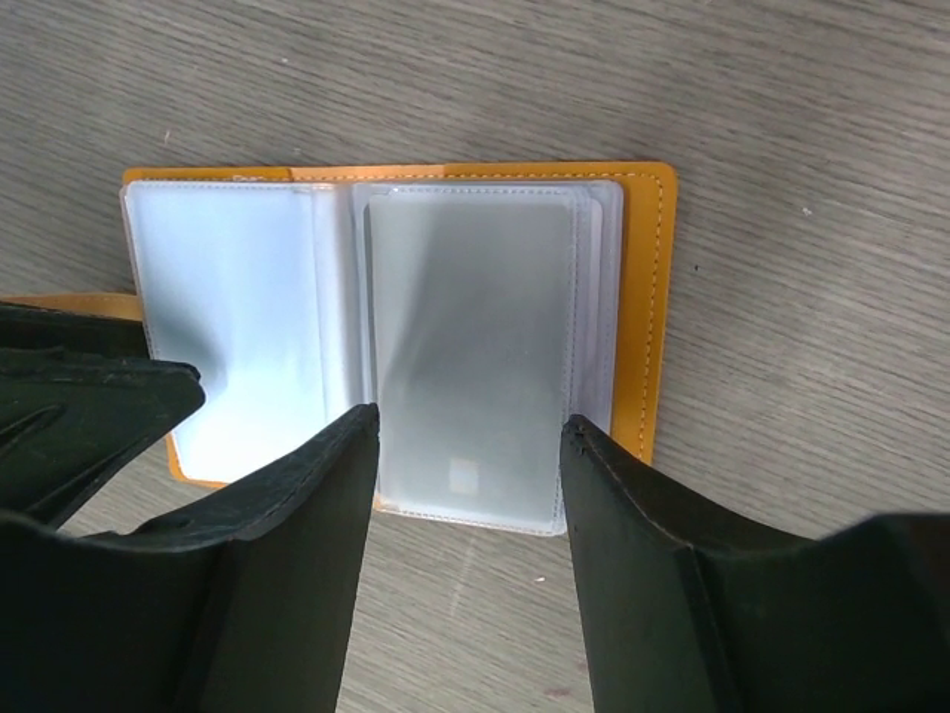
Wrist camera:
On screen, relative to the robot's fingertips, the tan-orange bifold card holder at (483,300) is higher.
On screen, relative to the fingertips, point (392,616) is lower.
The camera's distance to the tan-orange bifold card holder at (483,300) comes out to 6 inches.
